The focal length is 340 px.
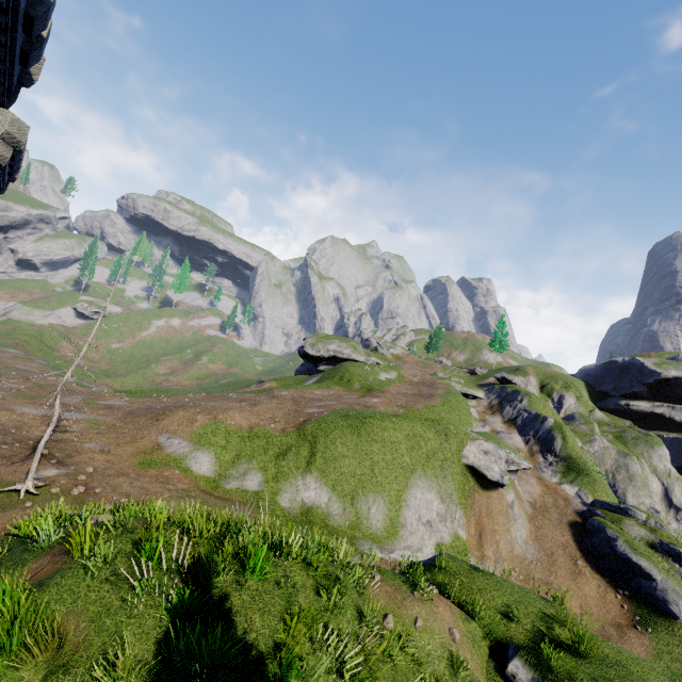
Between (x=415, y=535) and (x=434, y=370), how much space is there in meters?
38.7

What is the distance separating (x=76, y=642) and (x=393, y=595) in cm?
785

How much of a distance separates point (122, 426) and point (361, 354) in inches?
1415

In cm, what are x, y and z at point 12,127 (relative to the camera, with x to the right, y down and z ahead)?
(-2079, -1351, 2156)

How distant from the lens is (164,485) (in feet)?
54.9

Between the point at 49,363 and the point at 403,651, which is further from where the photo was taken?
the point at 49,363

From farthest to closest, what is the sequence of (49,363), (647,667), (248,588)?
(49,363) → (647,667) → (248,588)

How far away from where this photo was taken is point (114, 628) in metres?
6.01

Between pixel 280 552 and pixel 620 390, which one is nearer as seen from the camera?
pixel 280 552

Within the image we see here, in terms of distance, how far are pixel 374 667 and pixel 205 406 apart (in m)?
19.3

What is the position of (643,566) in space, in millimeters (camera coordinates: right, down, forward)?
(17151, 12795, 19359)

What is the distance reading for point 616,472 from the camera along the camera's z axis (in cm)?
3778

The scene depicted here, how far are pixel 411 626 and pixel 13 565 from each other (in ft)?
32.6

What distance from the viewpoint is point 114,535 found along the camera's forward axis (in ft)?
26.3

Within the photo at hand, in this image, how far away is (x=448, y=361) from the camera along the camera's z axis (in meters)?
71.2

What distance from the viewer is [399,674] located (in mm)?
8023

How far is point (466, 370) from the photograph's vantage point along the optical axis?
2505 inches

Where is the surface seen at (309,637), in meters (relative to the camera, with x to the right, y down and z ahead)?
(-0.65, 6.13, 7.05)

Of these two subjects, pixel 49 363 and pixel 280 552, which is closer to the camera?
pixel 280 552

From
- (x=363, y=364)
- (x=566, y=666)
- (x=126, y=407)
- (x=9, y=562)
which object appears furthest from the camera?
(x=363, y=364)

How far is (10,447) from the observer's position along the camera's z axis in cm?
1519

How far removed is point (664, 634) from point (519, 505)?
838 centimetres

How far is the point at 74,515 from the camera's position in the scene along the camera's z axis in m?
10.6
